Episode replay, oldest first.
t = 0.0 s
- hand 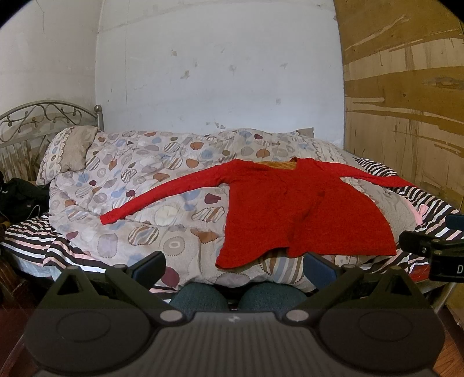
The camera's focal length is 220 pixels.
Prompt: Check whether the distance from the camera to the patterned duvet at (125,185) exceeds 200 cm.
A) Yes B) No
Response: B

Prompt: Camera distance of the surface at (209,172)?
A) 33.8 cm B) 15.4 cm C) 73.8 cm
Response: C

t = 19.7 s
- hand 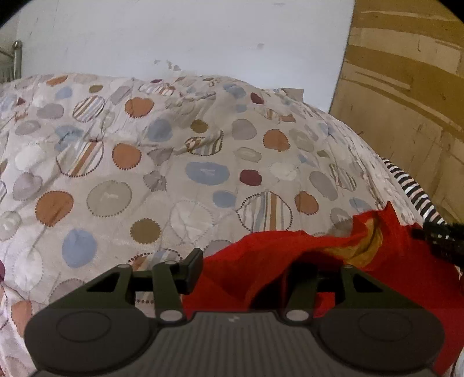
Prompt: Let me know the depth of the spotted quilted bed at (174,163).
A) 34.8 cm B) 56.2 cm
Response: A

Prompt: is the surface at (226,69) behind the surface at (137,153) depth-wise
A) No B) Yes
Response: B

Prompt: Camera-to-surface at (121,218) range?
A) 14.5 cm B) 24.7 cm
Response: B

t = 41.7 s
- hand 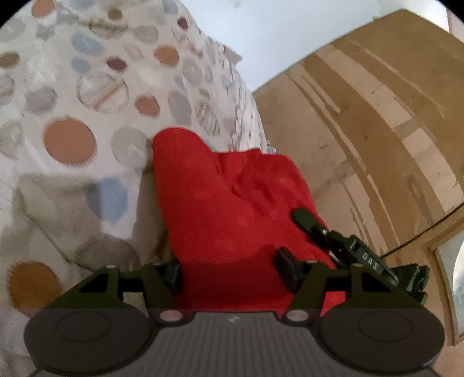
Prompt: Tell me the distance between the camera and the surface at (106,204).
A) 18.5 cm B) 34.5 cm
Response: A

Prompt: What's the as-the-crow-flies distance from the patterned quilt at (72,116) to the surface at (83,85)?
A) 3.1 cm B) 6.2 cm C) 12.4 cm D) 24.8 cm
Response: B

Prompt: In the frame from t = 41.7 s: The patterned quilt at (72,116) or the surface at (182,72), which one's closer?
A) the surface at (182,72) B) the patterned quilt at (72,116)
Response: B

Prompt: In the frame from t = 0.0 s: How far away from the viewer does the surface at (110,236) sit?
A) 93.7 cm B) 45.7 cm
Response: B

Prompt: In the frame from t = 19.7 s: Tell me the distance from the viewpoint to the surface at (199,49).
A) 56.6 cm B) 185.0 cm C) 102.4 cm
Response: C

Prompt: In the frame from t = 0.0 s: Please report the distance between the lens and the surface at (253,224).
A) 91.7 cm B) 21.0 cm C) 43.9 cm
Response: C

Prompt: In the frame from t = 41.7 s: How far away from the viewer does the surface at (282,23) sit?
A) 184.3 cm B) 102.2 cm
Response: B

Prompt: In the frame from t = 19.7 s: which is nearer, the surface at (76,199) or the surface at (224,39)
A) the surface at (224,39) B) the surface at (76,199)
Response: B

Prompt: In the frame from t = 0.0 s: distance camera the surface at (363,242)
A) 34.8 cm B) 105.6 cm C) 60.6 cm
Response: A

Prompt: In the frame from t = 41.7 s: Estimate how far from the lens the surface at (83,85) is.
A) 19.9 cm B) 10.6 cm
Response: A

